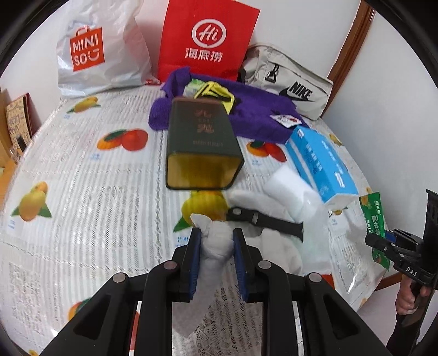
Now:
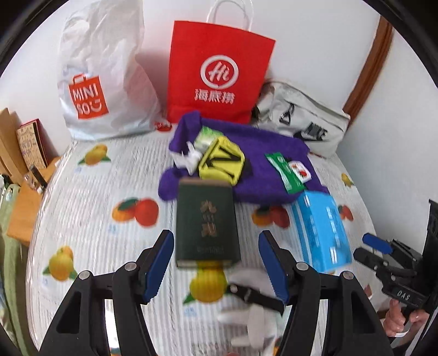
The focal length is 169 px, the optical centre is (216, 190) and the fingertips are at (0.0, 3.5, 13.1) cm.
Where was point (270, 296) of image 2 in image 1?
[283, 219]
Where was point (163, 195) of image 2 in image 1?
[153, 124]
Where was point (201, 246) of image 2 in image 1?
[197, 140]
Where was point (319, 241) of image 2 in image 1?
[321, 165]
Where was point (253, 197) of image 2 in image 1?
[247, 125]
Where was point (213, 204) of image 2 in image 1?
[208, 113]
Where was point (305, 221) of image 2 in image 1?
[302, 152]
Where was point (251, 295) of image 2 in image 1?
[260, 218]
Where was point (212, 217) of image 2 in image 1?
[208, 121]
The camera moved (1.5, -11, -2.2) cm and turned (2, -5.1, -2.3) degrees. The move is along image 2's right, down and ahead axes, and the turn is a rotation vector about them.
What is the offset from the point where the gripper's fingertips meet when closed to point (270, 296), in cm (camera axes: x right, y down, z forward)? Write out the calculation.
In image 1: (283, 219)
Lens distortion: too large to triangulate
Estimated depth ~ 20.3 cm
Right of the camera ~ 8.0 cm
Down from the camera ~ 15.6 cm
Offset = (right, down, depth) - fingertips = (8.0, 15.6, 20.3) - (0.0, 3.5, 13.1) = (8.0, 12.1, 7.2) cm
Is that point where the fingertips would close? no
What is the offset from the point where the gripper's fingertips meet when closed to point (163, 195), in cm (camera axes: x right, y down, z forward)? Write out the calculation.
In image 1: (153, 124)
Lens distortion: too large to triangulate
Estimated depth ~ 27.1 cm
Right of the camera ~ -8.8 cm
Down from the camera ~ 0.9 cm
Offset = (right, down, depth) - fingertips = (-8.8, 0.9, 27.1) - (0.0, 3.5, 13.1) = (-8.8, -2.6, 14.0) cm
Is that point where the fingertips would close? no
